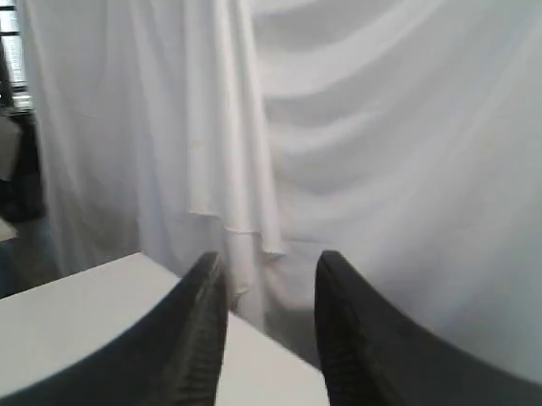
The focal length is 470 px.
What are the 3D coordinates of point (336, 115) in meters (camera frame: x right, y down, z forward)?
(0.113, -0.151, 0.802)

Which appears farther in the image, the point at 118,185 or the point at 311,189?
the point at 118,185

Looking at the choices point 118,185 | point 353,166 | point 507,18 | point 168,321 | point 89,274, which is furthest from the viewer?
point 118,185

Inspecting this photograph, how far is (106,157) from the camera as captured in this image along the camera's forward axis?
1.455 m

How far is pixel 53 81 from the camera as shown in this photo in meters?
1.590

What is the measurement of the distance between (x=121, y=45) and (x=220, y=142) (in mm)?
515

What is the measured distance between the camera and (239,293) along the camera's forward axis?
40.63 inches

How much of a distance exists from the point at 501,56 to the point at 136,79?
2.947 ft

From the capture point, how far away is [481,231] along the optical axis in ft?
2.256

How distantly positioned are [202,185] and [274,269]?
0.777 feet

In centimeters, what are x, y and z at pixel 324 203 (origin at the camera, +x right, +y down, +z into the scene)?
(9.8, 0.2, 86.7)

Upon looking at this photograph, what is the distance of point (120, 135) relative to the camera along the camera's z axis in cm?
136.2

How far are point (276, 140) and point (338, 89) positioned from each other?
0.564 feet

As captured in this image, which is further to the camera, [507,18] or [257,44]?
[257,44]

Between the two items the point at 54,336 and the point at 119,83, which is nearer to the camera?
the point at 54,336

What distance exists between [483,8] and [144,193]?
923mm

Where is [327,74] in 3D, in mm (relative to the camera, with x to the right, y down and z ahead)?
(96, -220, 795)

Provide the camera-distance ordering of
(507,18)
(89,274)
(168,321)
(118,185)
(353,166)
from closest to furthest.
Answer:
(168,321)
(507,18)
(353,166)
(89,274)
(118,185)

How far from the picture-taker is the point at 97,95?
1397 millimetres

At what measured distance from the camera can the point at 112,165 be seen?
1444mm

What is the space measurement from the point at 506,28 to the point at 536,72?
0.069m

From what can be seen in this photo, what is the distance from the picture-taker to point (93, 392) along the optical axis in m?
0.062

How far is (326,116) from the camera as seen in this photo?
0.816m
